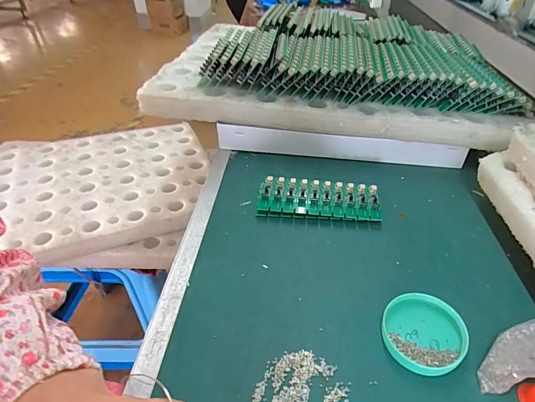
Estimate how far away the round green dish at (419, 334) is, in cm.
29.4
